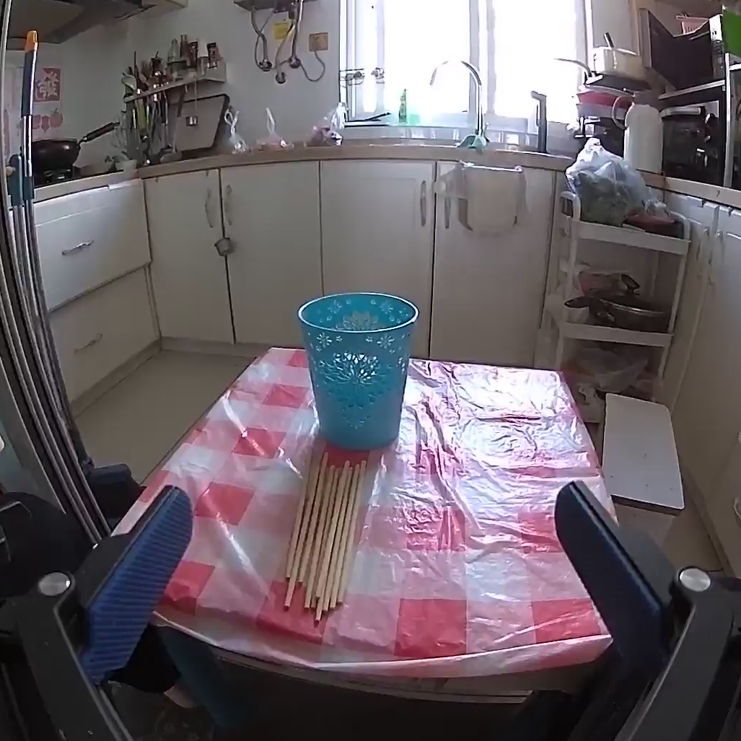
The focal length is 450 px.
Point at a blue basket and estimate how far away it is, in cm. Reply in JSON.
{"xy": [356, 336], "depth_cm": 44.6}
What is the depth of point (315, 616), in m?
0.311
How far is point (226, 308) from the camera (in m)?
1.609
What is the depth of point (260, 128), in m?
1.566
